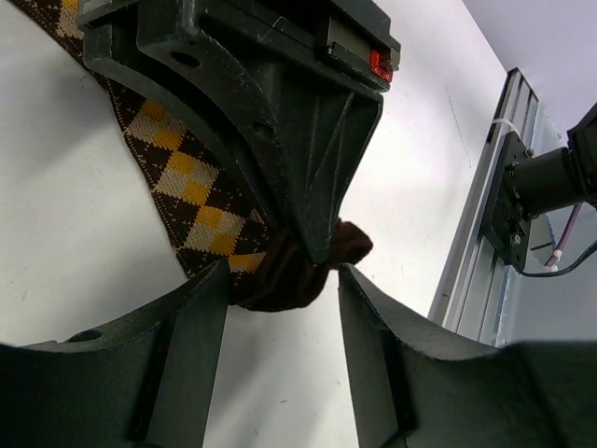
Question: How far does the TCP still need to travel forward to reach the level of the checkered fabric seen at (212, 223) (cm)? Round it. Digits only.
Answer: 4

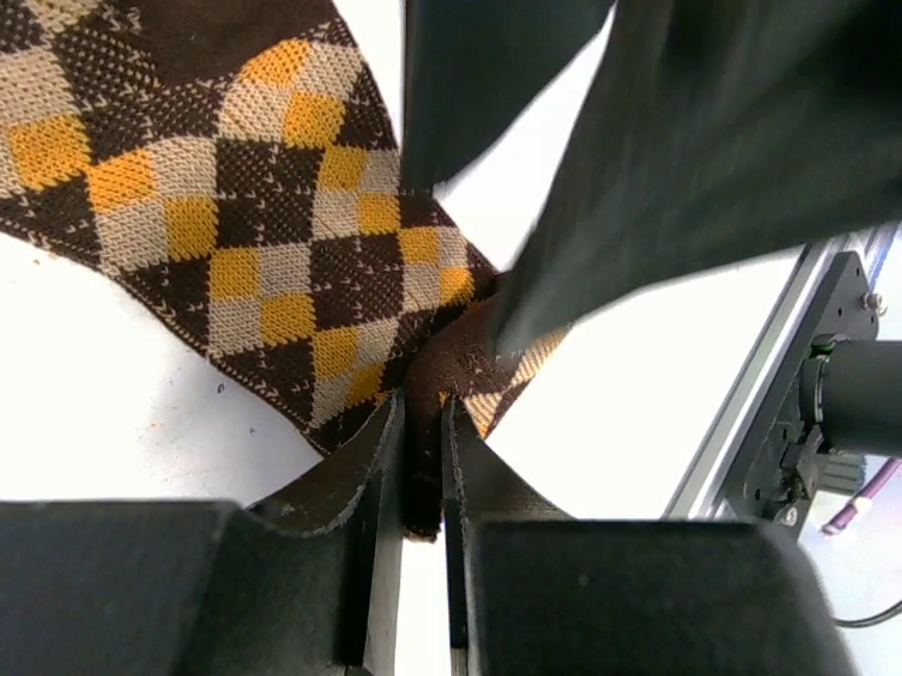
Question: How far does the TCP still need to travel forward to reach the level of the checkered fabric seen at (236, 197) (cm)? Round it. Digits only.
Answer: 2

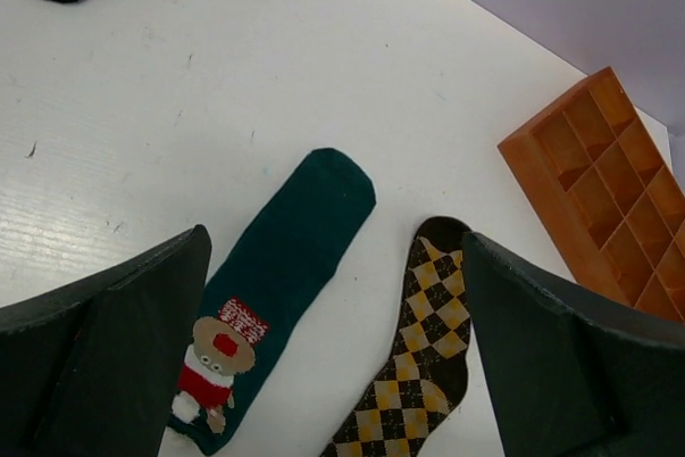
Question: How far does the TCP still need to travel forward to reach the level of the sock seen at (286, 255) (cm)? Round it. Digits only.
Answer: 12

